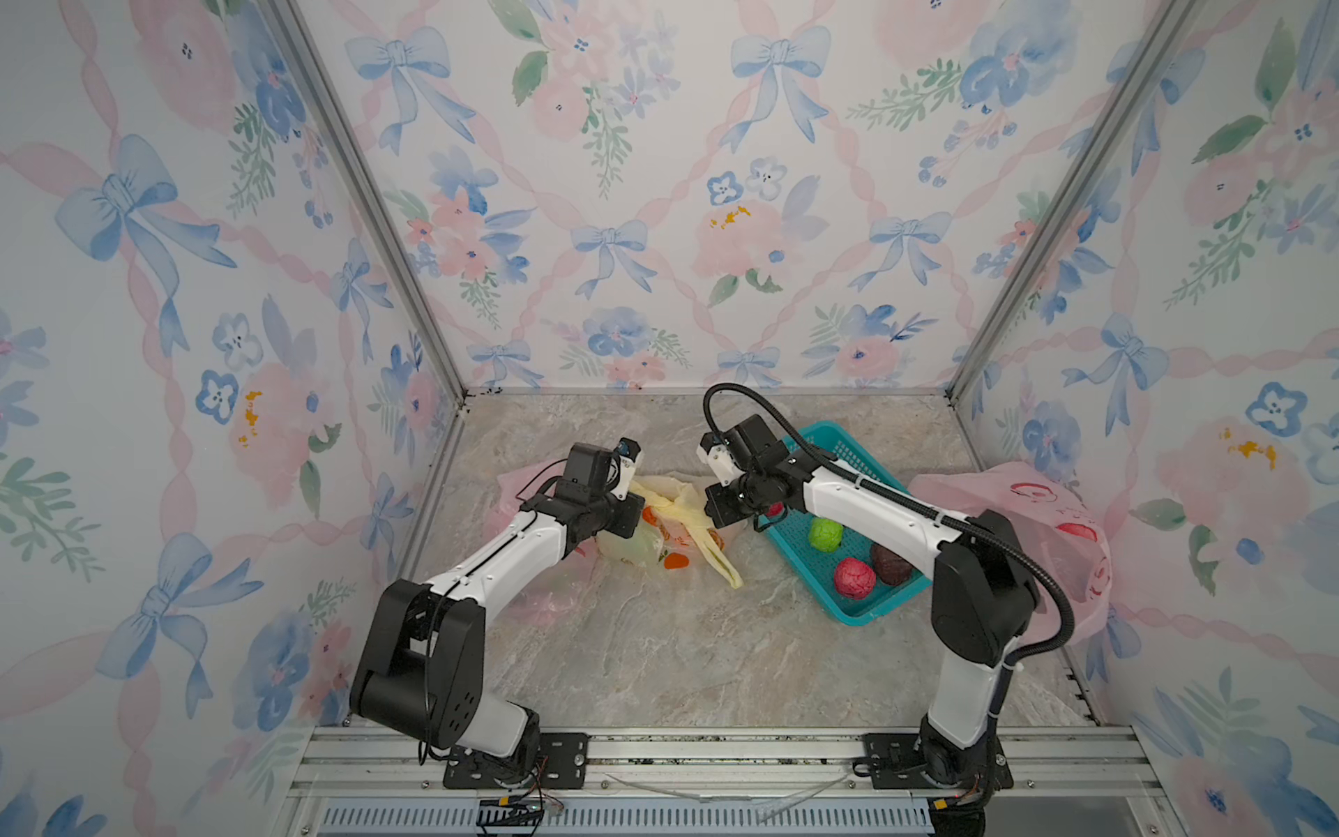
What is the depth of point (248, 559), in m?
0.649
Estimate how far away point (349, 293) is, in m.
0.871
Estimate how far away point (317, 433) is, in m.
0.777
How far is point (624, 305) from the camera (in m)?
1.102
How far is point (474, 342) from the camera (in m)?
1.166
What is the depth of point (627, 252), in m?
1.009
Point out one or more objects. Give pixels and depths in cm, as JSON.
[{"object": "pink crinkled toy ball", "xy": [854, 577], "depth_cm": 87.6}, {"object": "aluminium base rail", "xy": [796, 773], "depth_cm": 75.5}]
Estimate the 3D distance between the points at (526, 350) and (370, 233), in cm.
36.6
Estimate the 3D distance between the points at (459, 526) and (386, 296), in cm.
45.7
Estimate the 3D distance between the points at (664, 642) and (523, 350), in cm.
70.8
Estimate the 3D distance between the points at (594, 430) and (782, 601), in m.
0.542
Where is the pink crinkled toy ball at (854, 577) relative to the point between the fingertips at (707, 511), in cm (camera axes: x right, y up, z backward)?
24.6, -10.8, 2.5
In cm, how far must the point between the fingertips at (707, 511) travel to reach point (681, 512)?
4.6
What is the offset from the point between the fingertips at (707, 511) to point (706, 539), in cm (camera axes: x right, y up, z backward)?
-0.3, -4.7, 0.9
